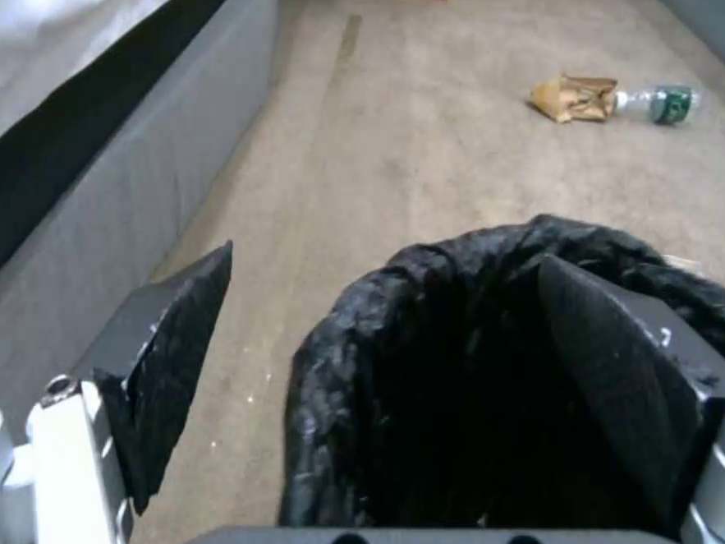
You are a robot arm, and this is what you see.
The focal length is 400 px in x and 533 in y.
Operator: Can you tell how far the spot at pixel (x=67, y=269) is from the camera?
(A) 401 millimeters
(B) 42 millimeters
(C) 89 millimeters
(D) 189 millimeters
Robot: A
Operator: Can you tell how far the spot at pixel (x=634, y=52) is from the camera?
(A) 4182 millimeters
(B) 2241 millimeters
(C) 1201 millimeters
Robot: C
Operator: Can you tell how far the spot at pixel (x=284, y=206) is from the camera?
(A) 280 millimeters
(B) 438 millimeters
(C) 685 millimeters
(D) 179 millimeters
Robot: C
Operator: Can you tell how far the spot at pixel (x=202, y=168) is from the camera?
(A) 1113 millimeters
(B) 651 millimeters
(C) 223 millimeters
(D) 381 millimeters
Robot: B
Operator: Can you tell how far the spot at pixel (x=289, y=242) is from the camera?
(A) 290 millimeters
(B) 634 millimeters
Robot: B
Operator: Can you tell how far the spot at pixel (x=370, y=358) is from the camera?
(A) 188 millimeters
(B) 810 millimeters
(C) 390 millimeters
(D) 91 millimeters
Robot: A
